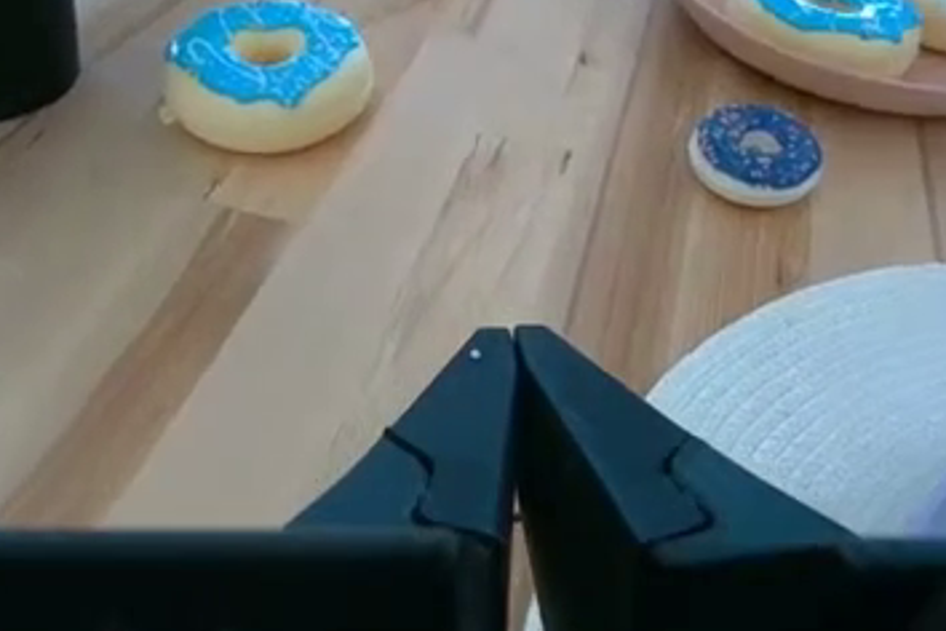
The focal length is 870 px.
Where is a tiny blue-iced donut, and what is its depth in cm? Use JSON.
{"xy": [268, 68], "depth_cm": 32.8}
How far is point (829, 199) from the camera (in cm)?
32.7
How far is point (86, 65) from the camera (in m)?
0.373
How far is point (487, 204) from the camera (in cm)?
31.7
